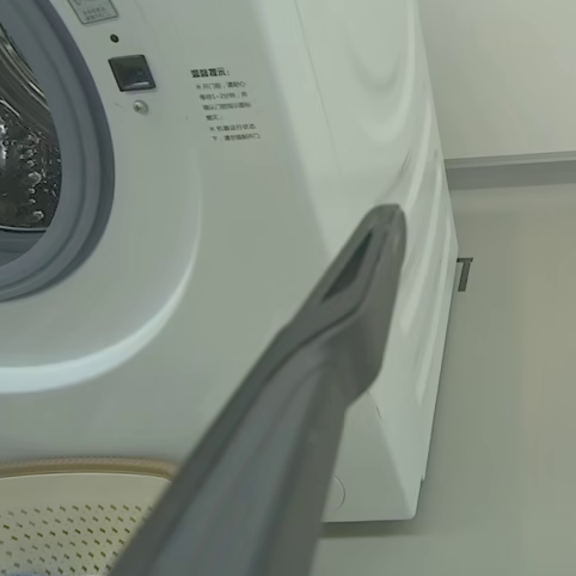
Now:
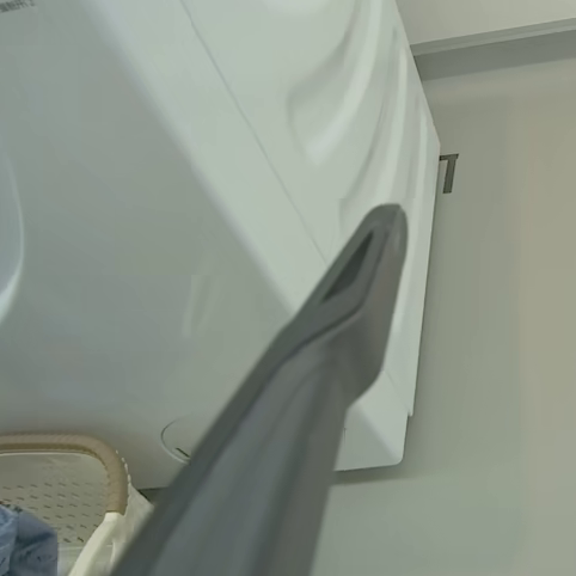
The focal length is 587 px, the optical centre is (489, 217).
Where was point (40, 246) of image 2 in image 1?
[195, 297]
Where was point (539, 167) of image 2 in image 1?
[545, 273]
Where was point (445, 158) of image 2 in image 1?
[461, 260]
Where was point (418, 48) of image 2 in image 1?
[449, 162]
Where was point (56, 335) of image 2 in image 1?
[177, 369]
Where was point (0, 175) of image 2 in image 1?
[184, 242]
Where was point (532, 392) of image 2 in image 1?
[531, 466]
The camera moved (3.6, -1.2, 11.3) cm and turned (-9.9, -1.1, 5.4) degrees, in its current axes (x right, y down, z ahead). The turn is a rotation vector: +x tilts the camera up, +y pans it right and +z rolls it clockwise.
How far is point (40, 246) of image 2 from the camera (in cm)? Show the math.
Match in image 1: (195, 297)
Lens distortion: small
Without the rotation = (195, 297) rotated by (9.9, 1.1, -5.4) degrees = (216, 221)
Disparity in x = 216 − 40 = 176 px
Pixels from centre = 216 − 489 = -273 px
Depth = (focal length × move right − pixels from centre × move ahead) / disparity = (587 × 3.6 − (-273) × 11.3) / 176 = (2113.2 − (-3084.9)) / 176 = 5198.1 / 176 = 29.5 cm
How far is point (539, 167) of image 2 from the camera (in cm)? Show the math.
Match in image 1: (545, 273)
Lens distortion: small
Without the rotation = (545, 273) rotated by (9.9, 1.1, -5.4) degrees = (557, 165)
Disparity in x = 557 − 539 = 18 px
Pixels from centre = 557 − 489 = 68 px
Depth = (focal length × move right − pixels from centre × move ahead) / disparity = (587 × 3.6 − 68 × 11.3) / 18 = (2113.2 − 768.4) / 18 = 1344.8 / 18 = 74.7 cm
